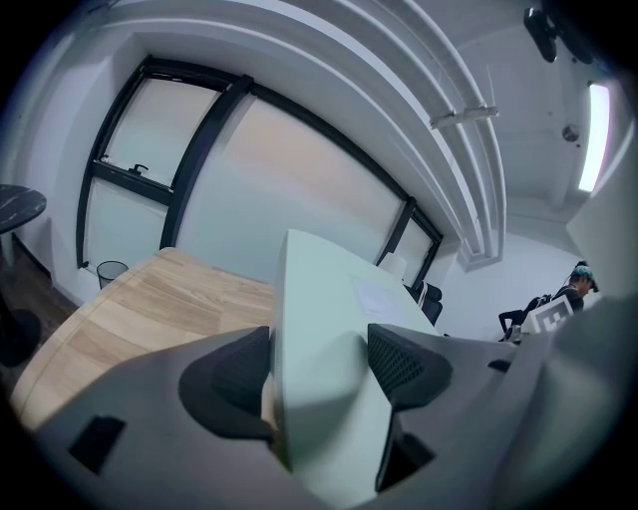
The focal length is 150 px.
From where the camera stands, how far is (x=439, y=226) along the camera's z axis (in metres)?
1.455

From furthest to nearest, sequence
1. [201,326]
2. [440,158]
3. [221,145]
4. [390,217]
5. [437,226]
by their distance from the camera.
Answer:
1. [437,226]
2. [390,217]
3. [440,158]
4. [221,145]
5. [201,326]

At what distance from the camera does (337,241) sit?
1156mm

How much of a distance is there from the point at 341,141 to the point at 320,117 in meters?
0.220

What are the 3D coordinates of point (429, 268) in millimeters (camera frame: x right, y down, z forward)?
(1389, 162, 1655)

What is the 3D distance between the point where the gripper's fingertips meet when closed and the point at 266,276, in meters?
1.001

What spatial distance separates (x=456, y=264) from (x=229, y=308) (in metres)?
2.283

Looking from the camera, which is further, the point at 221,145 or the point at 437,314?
the point at 437,314

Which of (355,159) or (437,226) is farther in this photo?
(437,226)

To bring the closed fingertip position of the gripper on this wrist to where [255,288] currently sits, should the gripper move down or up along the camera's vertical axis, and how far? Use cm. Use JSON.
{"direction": "down", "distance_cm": 7.6}

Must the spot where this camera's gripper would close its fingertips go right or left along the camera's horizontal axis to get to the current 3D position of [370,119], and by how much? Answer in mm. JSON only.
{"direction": "right", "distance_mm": 281}

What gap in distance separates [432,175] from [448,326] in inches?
78.06

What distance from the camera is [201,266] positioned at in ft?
1.631

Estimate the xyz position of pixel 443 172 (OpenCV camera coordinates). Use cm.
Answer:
(100.4, -67.3, 92.5)

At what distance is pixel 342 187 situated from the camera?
1044 mm

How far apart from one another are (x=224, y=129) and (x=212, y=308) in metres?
0.999

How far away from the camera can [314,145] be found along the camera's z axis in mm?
885

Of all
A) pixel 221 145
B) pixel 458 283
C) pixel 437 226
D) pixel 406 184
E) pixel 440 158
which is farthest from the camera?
pixel 458 283

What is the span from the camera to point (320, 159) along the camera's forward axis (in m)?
0.930

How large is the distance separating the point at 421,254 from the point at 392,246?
24.64 inches

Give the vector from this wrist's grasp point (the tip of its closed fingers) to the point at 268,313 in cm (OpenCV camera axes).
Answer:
(-17.1, 13.4, 34.8)

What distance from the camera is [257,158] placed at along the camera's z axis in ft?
2.607

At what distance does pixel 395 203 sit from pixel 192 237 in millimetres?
1611

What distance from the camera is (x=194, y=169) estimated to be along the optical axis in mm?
626

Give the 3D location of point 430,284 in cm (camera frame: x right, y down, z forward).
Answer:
(128.3, 33.4, 149.9)

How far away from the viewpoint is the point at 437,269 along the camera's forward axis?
157.4 centimetres

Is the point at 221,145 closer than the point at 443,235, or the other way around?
the point at 221,145
